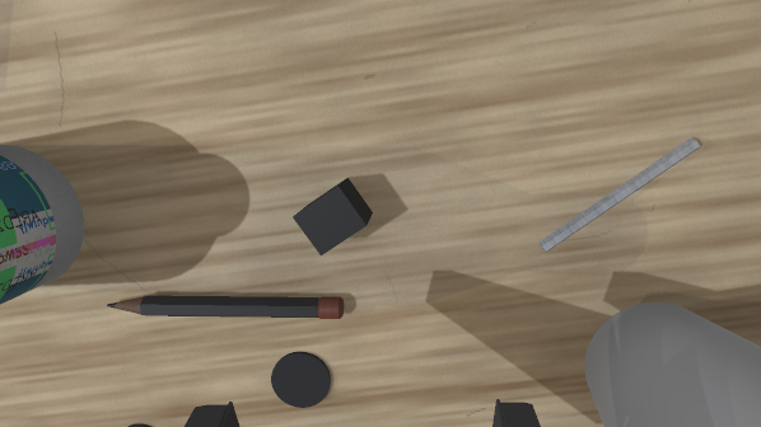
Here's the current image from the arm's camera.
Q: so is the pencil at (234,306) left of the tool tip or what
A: yes
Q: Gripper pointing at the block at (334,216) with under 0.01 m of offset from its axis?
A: no
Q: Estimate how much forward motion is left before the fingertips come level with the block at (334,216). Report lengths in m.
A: 0.069
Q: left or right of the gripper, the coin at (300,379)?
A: left
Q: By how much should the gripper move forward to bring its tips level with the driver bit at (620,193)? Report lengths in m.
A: 0.084
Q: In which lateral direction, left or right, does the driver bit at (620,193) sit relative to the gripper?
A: right
